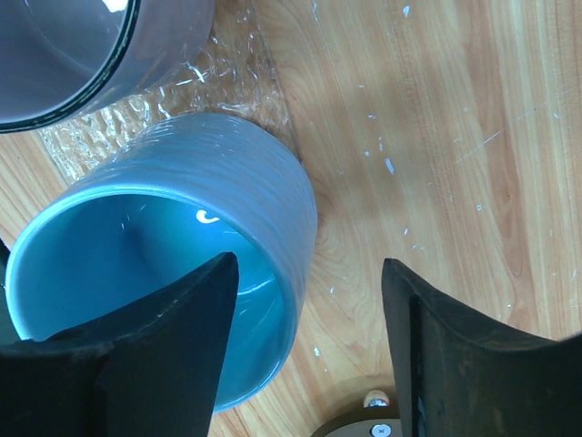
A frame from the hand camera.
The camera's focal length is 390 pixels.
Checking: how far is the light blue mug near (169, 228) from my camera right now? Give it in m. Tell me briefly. Approximately 0.202m.
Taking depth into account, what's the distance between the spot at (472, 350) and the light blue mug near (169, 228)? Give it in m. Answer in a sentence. I get 0.170m.
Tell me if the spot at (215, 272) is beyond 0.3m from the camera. No.
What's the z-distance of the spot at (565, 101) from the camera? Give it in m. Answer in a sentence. It's roughly 0.174m from the lens.
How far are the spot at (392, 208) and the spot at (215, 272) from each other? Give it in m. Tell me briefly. roughly 0.112m
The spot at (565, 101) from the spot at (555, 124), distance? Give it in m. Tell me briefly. About 0.011m.
